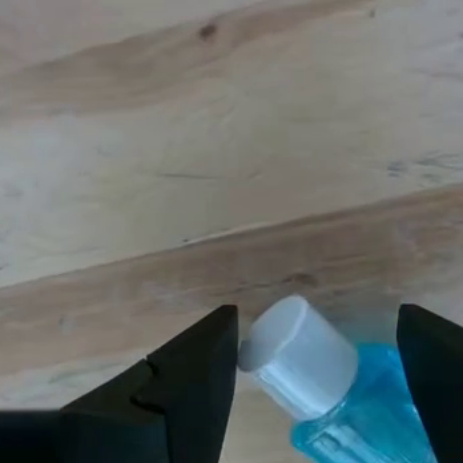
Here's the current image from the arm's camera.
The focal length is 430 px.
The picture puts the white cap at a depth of 3.9 inches.
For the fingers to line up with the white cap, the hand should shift 0.2 inches to the left.
